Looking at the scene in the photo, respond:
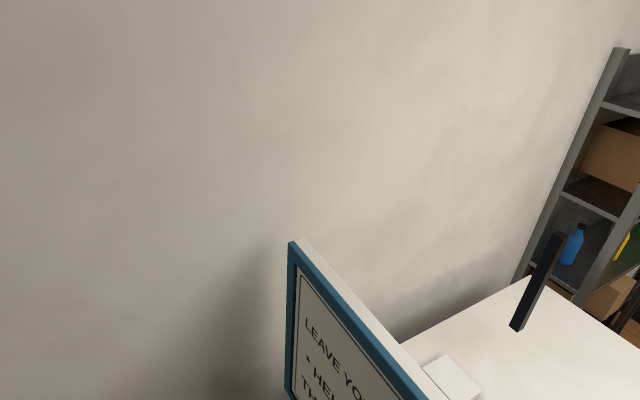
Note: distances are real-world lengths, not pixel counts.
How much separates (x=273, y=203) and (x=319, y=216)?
15.7 cm

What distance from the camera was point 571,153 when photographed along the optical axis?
164.1 centimetres

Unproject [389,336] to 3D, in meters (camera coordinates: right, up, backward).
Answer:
(0.119, -0.235, -0.673)

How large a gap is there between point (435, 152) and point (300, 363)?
0.71 metres

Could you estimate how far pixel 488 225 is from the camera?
159.9 cm

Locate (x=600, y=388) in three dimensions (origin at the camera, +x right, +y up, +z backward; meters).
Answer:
(0.898, -0.603, -1.254)

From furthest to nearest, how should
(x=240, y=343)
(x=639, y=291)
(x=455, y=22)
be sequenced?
(x=639, y=291)
(x=240, y=343)
(x=455, y=22)

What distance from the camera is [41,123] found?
24.29 inches

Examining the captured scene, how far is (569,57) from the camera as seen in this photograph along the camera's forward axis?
1311mm

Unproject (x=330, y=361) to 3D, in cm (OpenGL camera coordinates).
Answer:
(2.2, -34.5, -83.8)

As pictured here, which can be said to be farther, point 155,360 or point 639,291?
point 639,291

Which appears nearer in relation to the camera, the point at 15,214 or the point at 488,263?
the point at 15,214

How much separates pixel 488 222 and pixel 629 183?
61.1 cm

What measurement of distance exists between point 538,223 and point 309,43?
1542 mm

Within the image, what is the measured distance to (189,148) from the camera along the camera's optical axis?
766mm

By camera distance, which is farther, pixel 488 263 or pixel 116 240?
pixel 488 263

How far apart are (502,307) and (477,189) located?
491mm

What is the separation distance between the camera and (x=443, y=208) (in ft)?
4.45

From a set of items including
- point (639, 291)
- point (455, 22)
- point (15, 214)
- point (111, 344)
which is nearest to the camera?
point (15, 214)

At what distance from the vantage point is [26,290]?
733 mm

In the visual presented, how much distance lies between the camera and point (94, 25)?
23.29 inches

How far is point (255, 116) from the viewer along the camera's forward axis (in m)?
0.81

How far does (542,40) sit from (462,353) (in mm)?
1035
